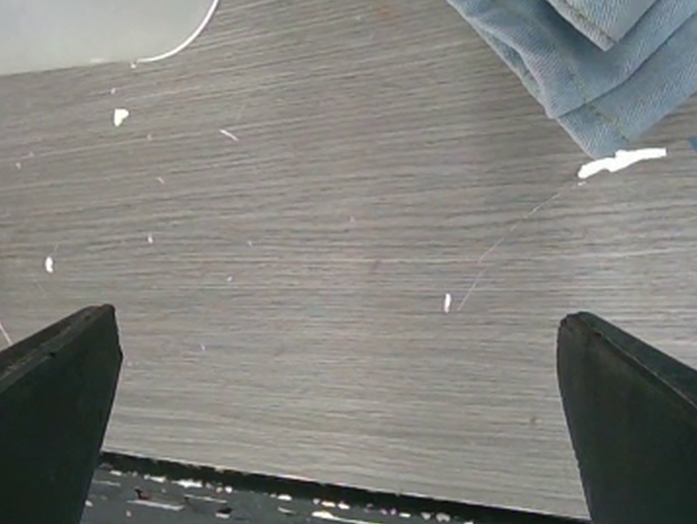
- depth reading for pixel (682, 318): 281 mm
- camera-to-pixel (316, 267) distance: 347 mm
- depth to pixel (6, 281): 450 mm
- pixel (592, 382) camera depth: 129 mm
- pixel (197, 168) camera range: 361 mm
